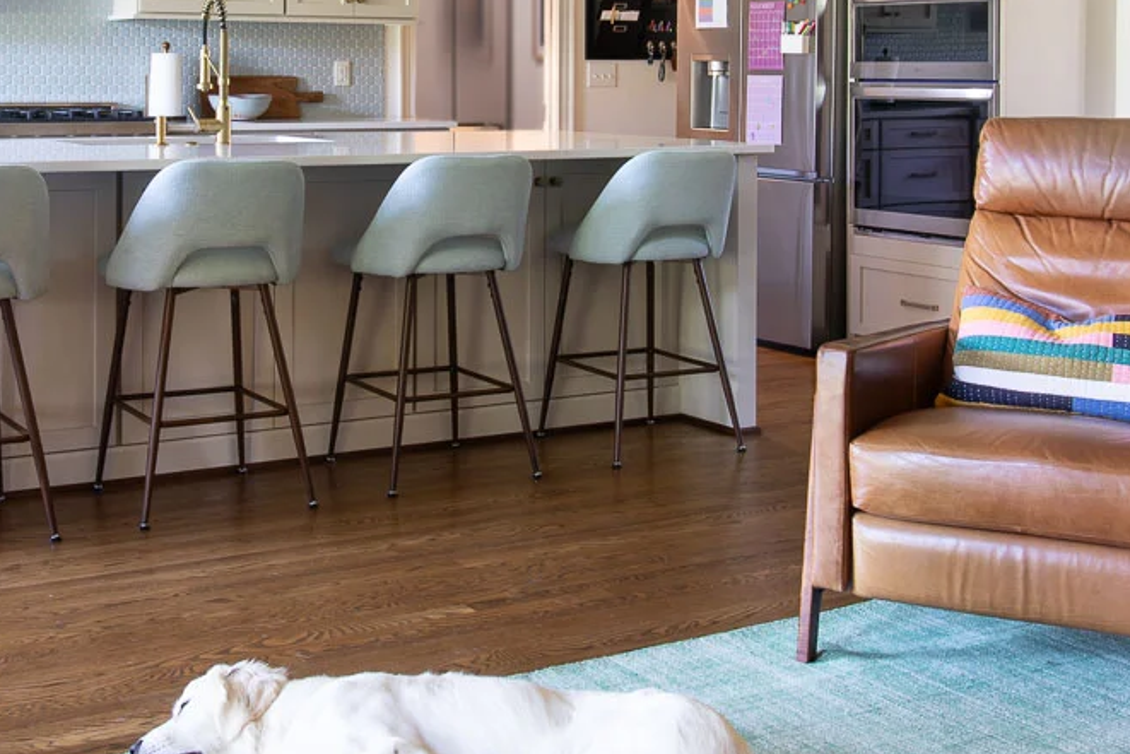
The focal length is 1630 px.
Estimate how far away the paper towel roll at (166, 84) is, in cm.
429.3
